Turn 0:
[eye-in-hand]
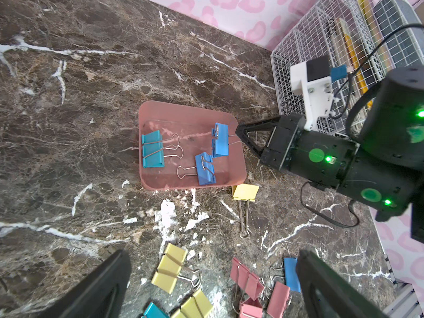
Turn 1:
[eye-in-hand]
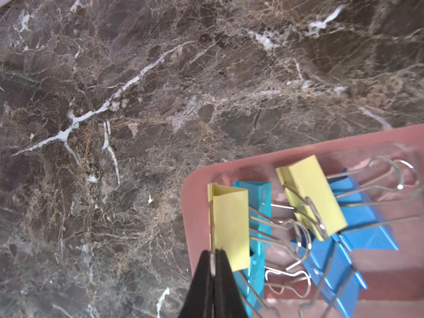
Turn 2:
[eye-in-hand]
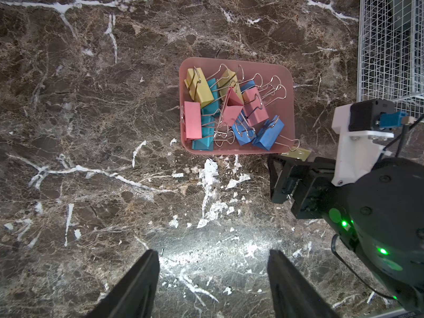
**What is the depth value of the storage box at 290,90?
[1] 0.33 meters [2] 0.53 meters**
[1] 0.33 meters

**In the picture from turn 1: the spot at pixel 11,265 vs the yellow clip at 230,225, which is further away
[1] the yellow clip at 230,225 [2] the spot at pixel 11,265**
[2] the spot at pixel 11,265

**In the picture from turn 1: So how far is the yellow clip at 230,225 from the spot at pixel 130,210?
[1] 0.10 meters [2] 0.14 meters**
[2] 0.14 meters

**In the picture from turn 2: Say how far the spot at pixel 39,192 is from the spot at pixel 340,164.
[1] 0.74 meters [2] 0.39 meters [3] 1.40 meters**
[2] 0.39 meters

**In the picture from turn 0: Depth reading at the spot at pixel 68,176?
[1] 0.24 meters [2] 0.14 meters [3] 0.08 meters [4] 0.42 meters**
[1] 0.24 meters

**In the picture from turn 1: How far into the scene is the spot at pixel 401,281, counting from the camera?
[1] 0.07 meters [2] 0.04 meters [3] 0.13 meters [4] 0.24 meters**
[3] 0.13 meters

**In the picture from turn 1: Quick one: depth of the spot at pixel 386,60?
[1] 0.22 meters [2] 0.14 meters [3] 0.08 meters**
[2] 0.14 meters

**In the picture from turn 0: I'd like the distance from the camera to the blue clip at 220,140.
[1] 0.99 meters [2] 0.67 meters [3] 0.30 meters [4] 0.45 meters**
[3] 0.30 meters

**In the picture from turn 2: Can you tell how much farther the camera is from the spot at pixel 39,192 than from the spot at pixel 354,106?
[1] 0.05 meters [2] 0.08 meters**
[1] 0.05 meters

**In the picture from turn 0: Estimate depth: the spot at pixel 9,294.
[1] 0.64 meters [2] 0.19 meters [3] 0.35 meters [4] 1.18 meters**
[2] 0.19 meters

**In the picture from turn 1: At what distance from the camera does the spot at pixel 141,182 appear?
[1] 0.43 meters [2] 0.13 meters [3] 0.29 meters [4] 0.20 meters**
[4] 0.20 meters

